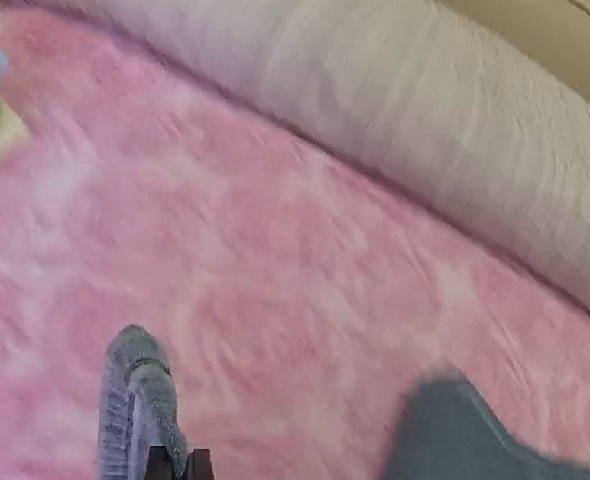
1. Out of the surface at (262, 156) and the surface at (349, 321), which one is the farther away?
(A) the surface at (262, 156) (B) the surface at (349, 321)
(A)
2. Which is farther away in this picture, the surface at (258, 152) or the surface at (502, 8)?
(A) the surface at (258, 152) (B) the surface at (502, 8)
(B)
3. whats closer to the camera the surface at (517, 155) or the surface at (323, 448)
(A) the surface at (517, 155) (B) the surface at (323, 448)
(B)
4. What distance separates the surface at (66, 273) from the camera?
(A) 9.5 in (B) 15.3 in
(B)
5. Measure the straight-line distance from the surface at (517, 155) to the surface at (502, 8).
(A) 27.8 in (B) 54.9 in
(B)
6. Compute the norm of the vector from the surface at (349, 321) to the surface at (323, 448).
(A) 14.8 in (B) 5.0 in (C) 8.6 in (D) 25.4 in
(B)
